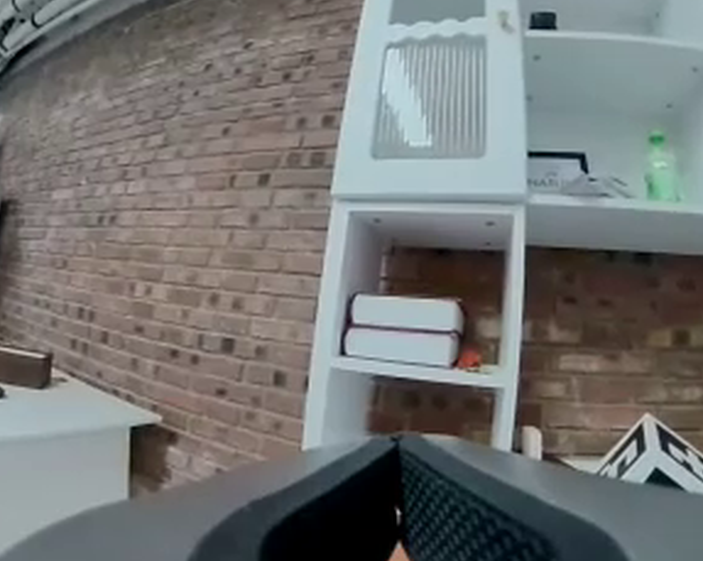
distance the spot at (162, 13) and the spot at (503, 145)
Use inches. around 71.5 inches
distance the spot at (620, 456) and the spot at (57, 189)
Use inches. around 79.6 inches
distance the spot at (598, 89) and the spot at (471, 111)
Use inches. around 13.6 inches
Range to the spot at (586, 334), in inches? around 27.1 inches
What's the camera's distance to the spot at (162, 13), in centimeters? around 143.0 centimeters
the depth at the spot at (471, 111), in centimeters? around 52.2 centimeters
